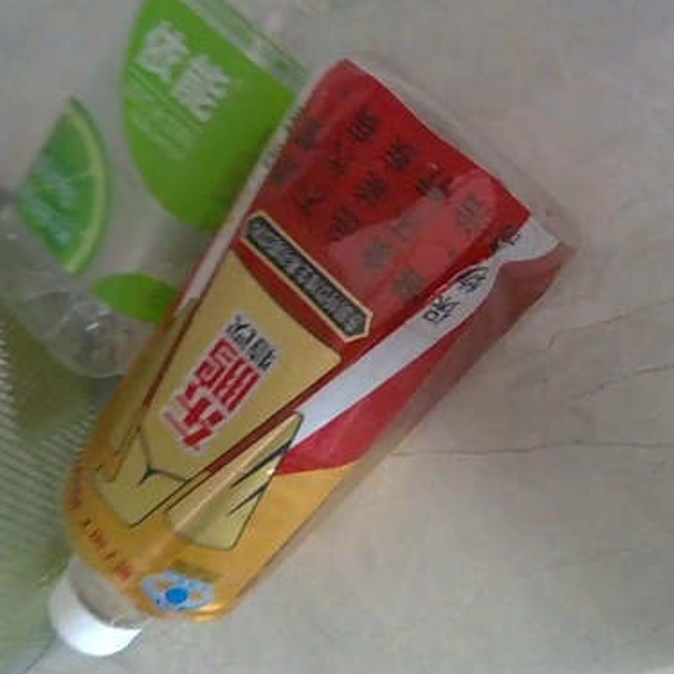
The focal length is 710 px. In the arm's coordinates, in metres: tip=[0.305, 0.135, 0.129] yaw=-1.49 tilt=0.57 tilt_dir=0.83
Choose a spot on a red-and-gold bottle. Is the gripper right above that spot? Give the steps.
Red-and-gold bottle: pixel (296, 370)
Going straight down, the gripper lands at: (496, 455)
Error right in the picture: about -0.030 m
Error up in the picture: about 0.028 m
Picture right, in the arm's axes = (cos(yaw), sin(yaw)) = (cos(-1.49), sin(-1.49)) = (0.081, -0.997)
Picture up, in the arm's axes = (-sin(yaw), cos(yaw)) = (0.997, 0.081)
Move = error right * picture right + error up * picture up = -0.030 * (0.081, -0.997) + 0.028 * (0.997, 0.081) = (0.025, 0.032) m
Target = tip + move = (0.305, 0.135) + (0.025, 0.032) = (0.330, 0.167) m
Length of the move = sqrt(0.025^2 + 0.032^2) = 0.041 m
Lined up (within 0.02 m)? 0.041 >= 0.02, so no
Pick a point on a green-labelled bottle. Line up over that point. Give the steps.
Green-labelled bottle: pixel (159, 141)
Going straight down, the gripper lands at: (496, 455)
Error right in the picture: about -0.069 m
Error up in the picture: about 0.082 m
Picture right, in the arm's axes = (cos(yaw), sin(yaw)) = (cos(-1.49), sin(-1.49)) = (0.081, -0.997)
Picture up, in the arm's axes = (-sin(yaw), cos(yaw)) = (0.997, 0.081)
Move = error right * picture right + error up * picture up = -0.069 * (0.081, -0.997) + 0.082 * (0.997, 0.081) = (0.076, 0.075) m
Target = tip + move = (0.305, 0.135) + (0.076, 0.075) = (0.381, 0.210) m
Length of the move = sqrt(0.076^2 + 0.075^2) = 0.107 m
Lined up already (within 0.02 m)? 0.107 >= 0.02, so no
